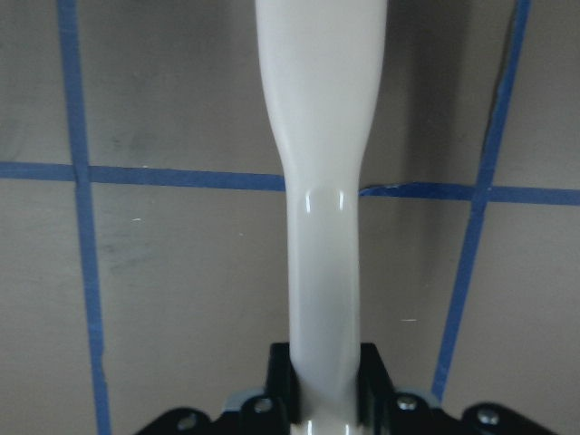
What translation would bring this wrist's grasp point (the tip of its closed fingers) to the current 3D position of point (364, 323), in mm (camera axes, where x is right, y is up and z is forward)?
(36, -14, 123)

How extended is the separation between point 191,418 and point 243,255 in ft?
0.533

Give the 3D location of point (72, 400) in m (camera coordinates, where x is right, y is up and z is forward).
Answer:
(-0.160, -0.133, 0.298)

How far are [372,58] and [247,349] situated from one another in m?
0.213

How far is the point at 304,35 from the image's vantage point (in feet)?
0.439

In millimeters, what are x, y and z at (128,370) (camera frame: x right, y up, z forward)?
(-116, -108, 291)

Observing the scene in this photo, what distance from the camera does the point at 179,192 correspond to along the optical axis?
0.250 m

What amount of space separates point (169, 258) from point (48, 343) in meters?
0.108

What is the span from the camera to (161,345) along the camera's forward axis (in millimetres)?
285

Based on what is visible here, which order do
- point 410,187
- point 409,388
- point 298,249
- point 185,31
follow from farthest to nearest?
point 409,388 → point 410,187 → point 185,31 → point 298,249

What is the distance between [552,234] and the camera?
0.864 feet

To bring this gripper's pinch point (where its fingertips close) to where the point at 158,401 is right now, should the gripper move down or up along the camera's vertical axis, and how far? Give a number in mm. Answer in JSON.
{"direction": "down", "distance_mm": 74}

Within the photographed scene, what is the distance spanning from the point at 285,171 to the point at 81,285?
0.192 metres

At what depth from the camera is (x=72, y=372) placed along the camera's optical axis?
0.954ft

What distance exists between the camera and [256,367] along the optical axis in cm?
29.2

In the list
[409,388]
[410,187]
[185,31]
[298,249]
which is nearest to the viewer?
[298,249]

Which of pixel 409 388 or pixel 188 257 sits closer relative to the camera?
pixel 188 257

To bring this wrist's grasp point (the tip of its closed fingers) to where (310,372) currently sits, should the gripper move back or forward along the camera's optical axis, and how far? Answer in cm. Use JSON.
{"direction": "back", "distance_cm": 1.9}

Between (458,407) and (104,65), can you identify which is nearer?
(104,65)

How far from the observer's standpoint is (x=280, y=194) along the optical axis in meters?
0.252

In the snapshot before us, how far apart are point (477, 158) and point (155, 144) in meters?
0.187

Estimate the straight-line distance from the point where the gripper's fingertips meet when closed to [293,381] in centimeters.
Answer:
2.2

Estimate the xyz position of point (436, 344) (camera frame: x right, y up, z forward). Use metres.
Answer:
(0.097, -0.090, 0.288)

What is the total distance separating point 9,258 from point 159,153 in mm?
120

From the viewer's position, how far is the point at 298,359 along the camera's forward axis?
14.2 centimetres

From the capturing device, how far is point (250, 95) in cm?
23.3

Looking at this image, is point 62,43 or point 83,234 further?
point 83,234
